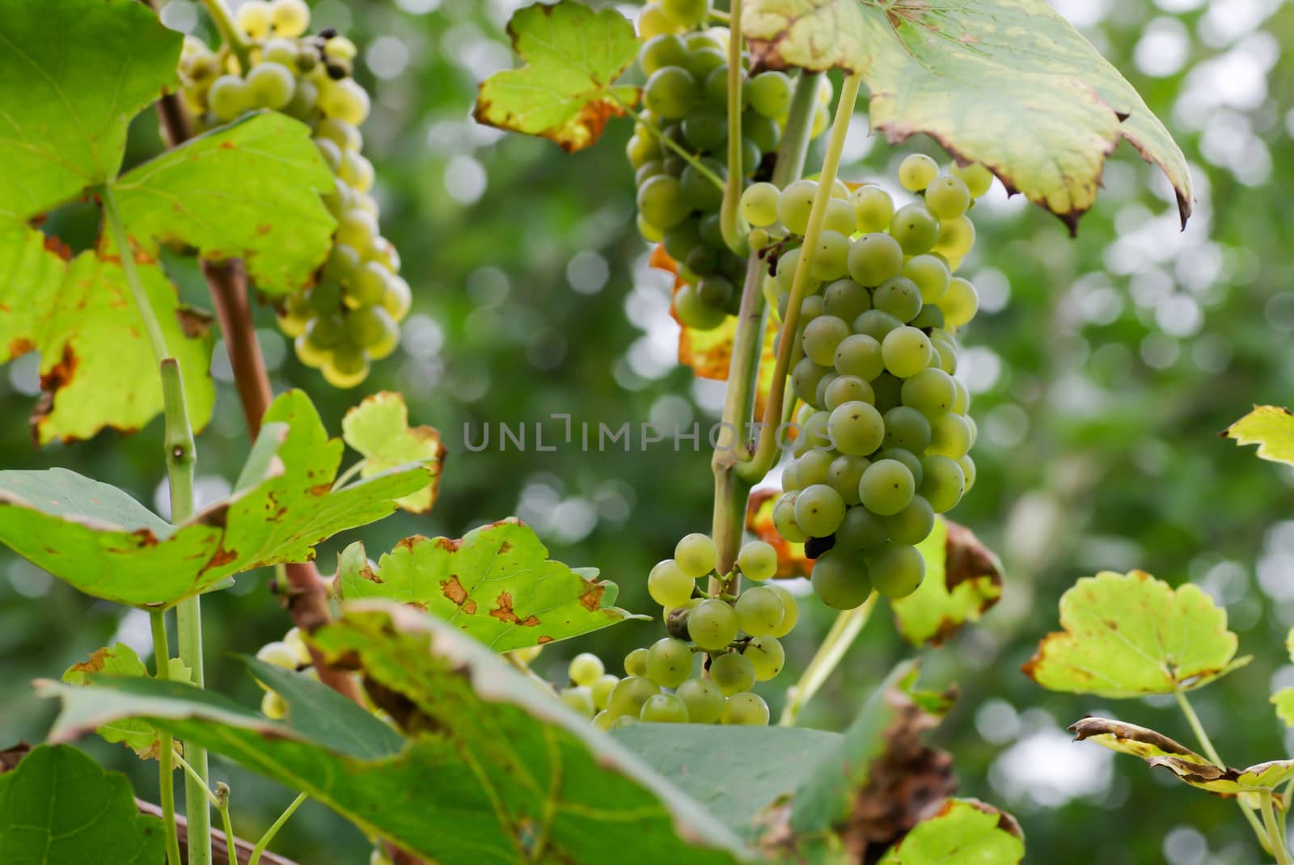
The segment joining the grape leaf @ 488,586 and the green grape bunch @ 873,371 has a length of 0.12 metres.
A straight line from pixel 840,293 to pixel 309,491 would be 0.16 metres long.
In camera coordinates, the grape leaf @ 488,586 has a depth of 0.46 metres.
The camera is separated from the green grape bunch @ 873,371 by 0.46 metres.
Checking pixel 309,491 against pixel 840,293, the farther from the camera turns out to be pixel 840,293.
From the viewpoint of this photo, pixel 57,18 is 0.51 metres away.
